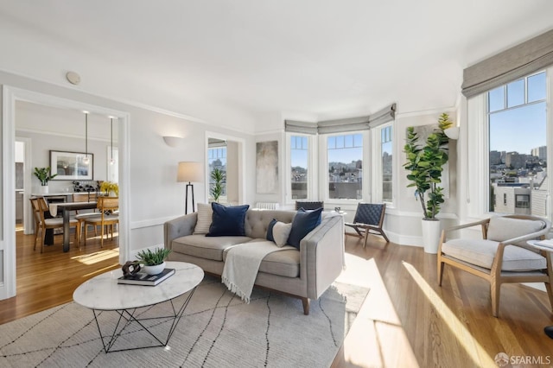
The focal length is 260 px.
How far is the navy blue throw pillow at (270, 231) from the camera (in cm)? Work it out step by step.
Opposite edges: (273, 218), (269, 241)
Real size ≈ 26.7 cm
Size in the image = sqrt((273 - 269)^2 + (241 - 218)^2) = 23 px
Depth = focal length * real size / size in the image = 260 * 26.7 / 23 = 301.8 cm
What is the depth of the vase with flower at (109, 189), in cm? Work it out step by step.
Opposite edges: (99, 188), (119, 188)
Real size ≈ 36.2 cm
Size in the image = 119 - 99 = 20 px
Depth = focal length * real size / size in the image = 260 * 36.2 / 20 = 470.6 cm
